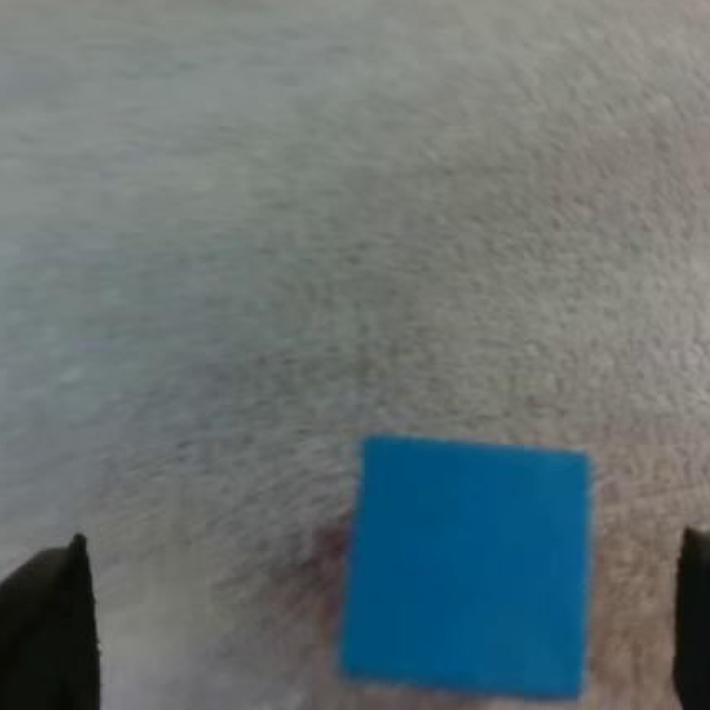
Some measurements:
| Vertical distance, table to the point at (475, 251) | 0.0 centimeters. |
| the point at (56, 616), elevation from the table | 14.9 centimeters. |
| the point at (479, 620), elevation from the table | 7.7 centimeters. |
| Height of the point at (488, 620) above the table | 7.7 centimeters. |
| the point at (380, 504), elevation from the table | 7.6 centimeters. |
